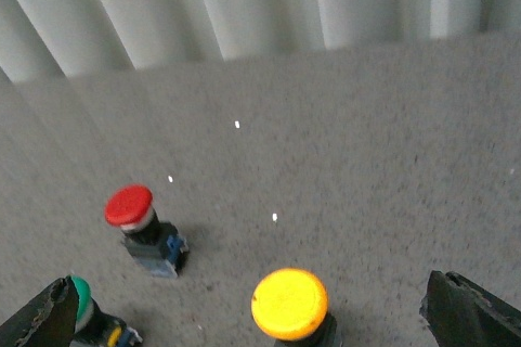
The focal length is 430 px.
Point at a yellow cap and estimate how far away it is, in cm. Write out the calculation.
Location: (290, 299)
Edge pixels: (251, 304), (327, 304)
Apparent size = 327 − 251 = 76 px
Real size ≈ 3.8 cm
Depth = focal length × real size ÷ apparent size = 430 × 3.8 ÷ 76 = 21.5 cm
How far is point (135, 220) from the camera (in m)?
0.305
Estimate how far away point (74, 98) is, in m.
0.659
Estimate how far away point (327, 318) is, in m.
0.242
